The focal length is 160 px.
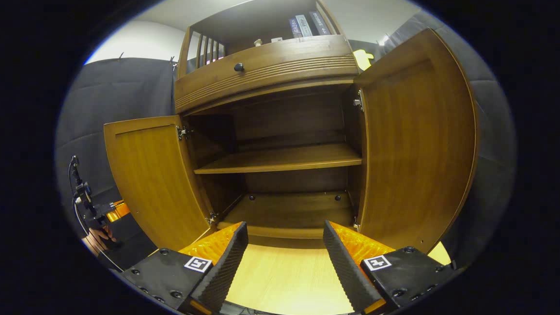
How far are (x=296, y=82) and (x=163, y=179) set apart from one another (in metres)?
0.508

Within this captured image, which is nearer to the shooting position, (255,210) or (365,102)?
(365,102)

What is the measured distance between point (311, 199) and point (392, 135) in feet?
2.037

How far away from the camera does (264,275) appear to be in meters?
0.392

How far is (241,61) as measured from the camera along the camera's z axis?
351mm

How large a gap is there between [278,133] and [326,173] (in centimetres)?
34.6

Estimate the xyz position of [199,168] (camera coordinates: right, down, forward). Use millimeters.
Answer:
(-315, 48, 552)

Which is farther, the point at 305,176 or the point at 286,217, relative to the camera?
the point at 305,176

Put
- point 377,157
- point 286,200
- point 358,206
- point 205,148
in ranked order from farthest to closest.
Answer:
point 286,200 → point 205,148 → point 358,206 → point 377,157

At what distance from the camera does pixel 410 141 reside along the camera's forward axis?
0.151m

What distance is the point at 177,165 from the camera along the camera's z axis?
455 mm

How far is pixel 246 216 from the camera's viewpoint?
0.664 metres

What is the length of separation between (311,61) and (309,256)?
2.341 feet

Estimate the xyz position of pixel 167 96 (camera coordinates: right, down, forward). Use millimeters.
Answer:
(-1040, -640, 1044)

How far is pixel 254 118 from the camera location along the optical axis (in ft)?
2.549

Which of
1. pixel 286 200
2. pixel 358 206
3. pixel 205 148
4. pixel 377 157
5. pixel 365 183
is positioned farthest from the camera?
pixel 286 200

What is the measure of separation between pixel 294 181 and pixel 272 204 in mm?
193

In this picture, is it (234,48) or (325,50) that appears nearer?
(325,50)

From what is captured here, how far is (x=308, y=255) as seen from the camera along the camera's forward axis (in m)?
0.478

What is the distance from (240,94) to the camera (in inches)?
15.15

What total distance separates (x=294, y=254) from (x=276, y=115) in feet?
2.355

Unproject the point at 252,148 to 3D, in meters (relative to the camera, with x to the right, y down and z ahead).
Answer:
(-0.151, -0.058, 0.829)

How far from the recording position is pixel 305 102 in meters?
0.714
